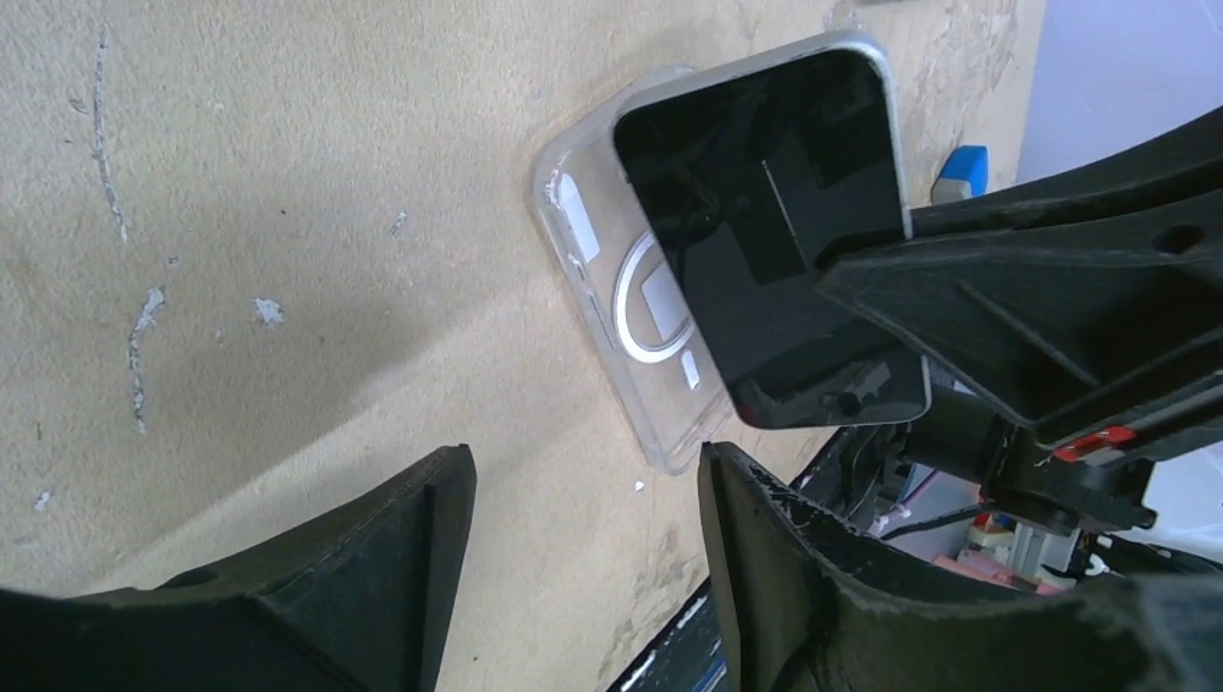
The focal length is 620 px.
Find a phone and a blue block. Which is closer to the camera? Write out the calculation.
Phone: at (757, 144), depth: about 15.8 cm
Blue block: at (965, 166), depth: about 41.8 cm
Depths: 15.8 < 41.8
Closer to the camera: phone
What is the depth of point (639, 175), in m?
0.17
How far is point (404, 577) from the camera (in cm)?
9.8
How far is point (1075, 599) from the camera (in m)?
0.04
